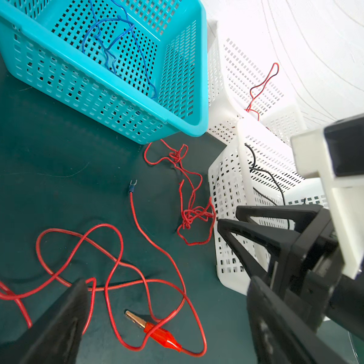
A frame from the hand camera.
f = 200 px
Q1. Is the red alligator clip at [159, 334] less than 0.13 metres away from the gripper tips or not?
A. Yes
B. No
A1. B

